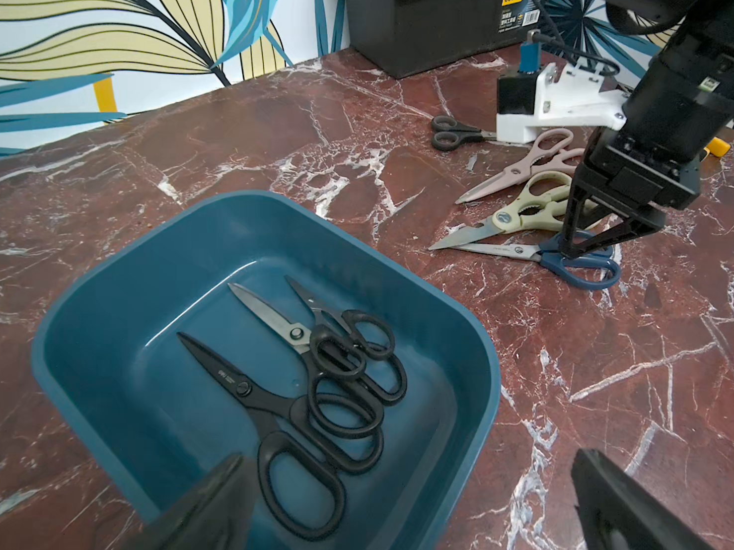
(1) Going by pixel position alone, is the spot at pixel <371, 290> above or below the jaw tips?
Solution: above
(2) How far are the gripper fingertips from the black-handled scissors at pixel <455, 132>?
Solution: 40.3 centimeters
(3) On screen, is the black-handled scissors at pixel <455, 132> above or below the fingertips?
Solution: above
